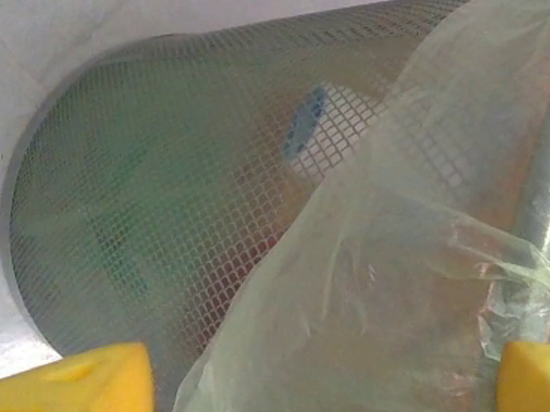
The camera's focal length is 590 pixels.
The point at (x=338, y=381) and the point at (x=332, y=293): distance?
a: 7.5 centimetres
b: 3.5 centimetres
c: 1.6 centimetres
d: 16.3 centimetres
c
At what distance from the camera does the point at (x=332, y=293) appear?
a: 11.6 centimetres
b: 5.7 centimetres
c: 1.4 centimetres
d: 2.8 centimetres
a
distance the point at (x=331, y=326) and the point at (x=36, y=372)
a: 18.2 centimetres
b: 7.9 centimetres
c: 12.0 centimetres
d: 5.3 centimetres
d
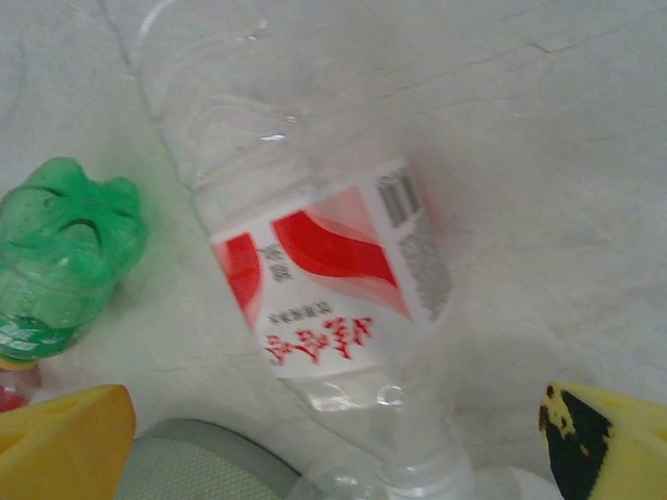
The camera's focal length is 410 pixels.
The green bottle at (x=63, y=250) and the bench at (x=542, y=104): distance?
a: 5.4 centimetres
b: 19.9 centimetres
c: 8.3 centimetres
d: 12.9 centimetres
b
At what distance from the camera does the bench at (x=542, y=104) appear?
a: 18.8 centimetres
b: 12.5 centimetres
b
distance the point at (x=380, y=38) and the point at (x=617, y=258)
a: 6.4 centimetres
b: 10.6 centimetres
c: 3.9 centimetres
b
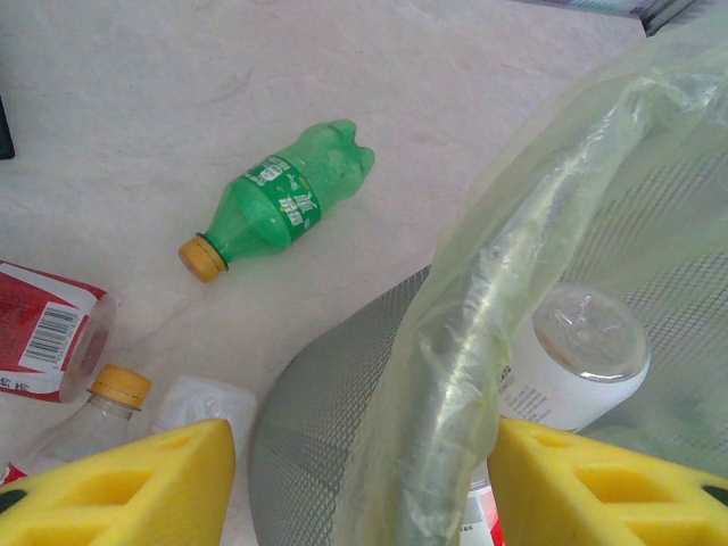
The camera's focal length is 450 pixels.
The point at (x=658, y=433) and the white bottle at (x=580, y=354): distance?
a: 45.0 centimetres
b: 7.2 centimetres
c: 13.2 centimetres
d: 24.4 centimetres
b
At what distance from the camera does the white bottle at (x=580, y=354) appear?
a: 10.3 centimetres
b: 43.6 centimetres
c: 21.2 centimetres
c
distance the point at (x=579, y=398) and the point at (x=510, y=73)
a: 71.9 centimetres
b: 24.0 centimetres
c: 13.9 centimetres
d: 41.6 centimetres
d
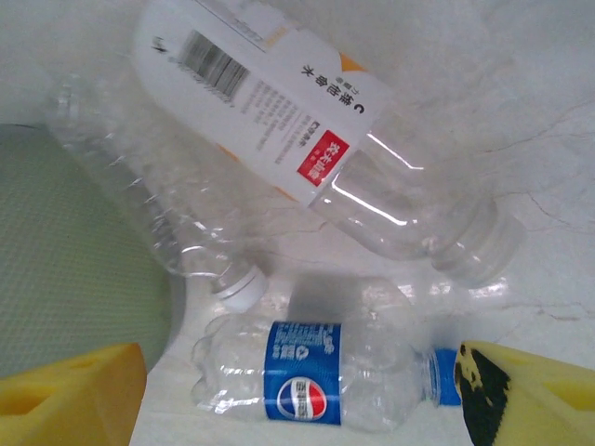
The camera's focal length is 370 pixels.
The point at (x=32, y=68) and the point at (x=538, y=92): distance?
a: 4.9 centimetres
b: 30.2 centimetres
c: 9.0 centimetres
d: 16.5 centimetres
b
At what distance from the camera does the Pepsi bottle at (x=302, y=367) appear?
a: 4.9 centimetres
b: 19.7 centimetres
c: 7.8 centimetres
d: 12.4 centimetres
b
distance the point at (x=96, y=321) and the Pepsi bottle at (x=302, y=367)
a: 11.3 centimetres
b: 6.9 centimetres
a
